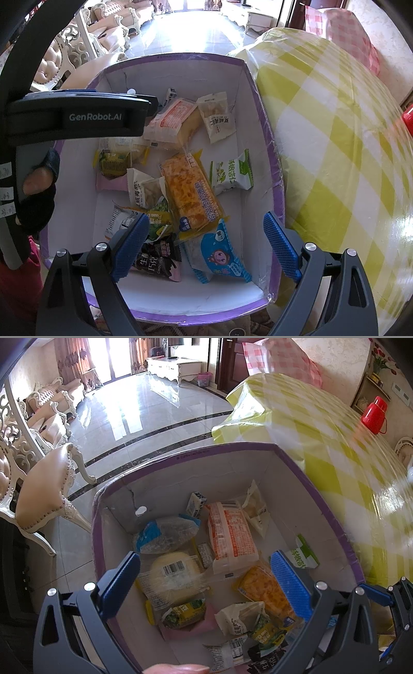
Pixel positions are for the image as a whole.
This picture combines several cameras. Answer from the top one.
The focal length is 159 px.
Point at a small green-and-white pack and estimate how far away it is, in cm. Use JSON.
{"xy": [231, 171], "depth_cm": 21.7}
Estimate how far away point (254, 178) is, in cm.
19.2
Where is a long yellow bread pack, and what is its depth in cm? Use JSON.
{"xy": [191, 194], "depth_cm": 20.1}
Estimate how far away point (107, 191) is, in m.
0.23
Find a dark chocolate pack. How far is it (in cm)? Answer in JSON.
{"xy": [155, 259], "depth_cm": 17.3}
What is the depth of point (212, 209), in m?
0.19
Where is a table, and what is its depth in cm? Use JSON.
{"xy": [336, 155], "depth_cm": 12.5}
